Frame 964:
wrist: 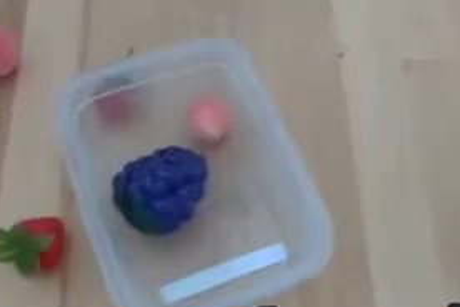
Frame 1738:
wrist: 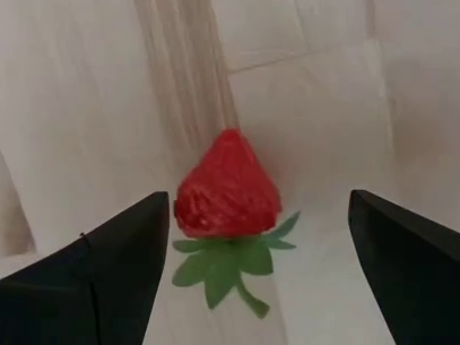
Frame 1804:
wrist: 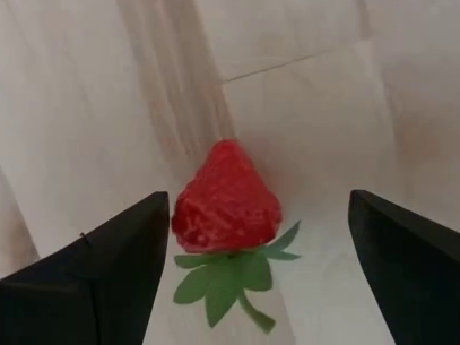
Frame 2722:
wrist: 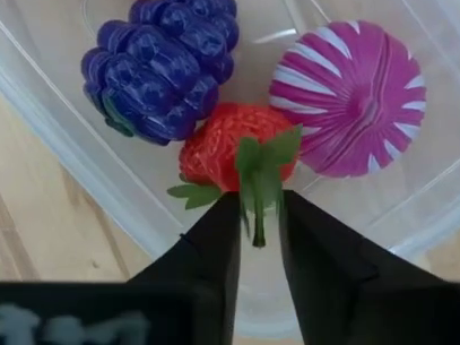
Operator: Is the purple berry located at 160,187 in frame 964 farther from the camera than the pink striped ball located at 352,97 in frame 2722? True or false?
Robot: true
